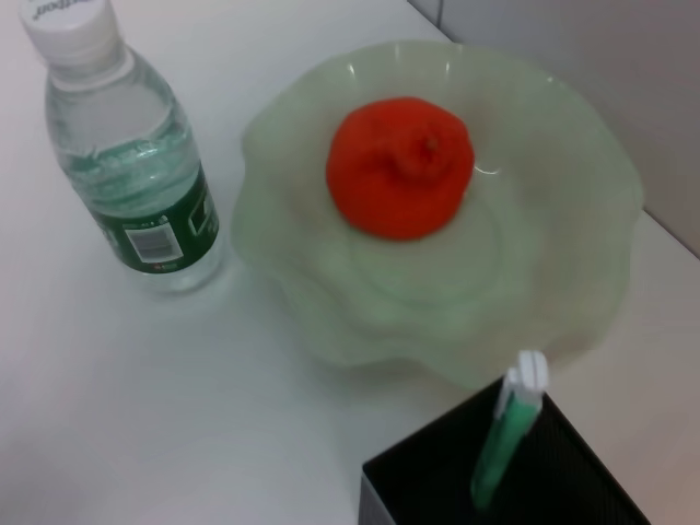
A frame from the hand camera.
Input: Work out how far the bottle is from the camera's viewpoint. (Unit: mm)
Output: 289 millimeters.
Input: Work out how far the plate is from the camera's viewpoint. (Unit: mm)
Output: 377 millimeters.
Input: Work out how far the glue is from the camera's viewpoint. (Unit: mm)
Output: 239 millimeters.
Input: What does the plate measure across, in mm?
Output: 204 millimeters.
